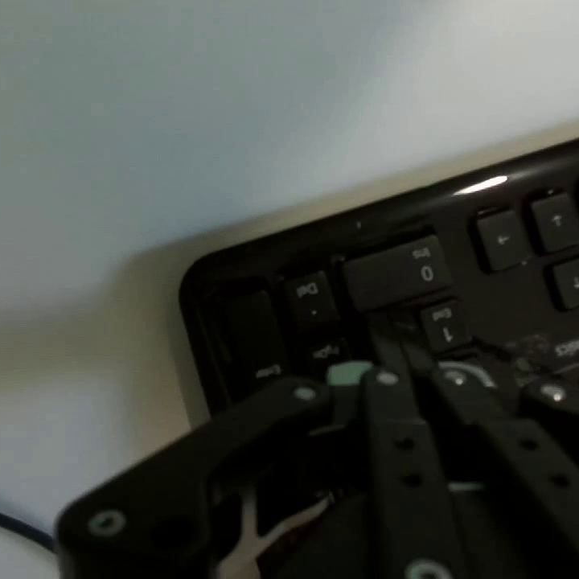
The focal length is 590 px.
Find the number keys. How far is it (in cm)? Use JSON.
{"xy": [396, 274], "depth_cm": 18.4}
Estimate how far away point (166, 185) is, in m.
0.19
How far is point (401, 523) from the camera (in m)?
0.08
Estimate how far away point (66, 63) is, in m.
0.19
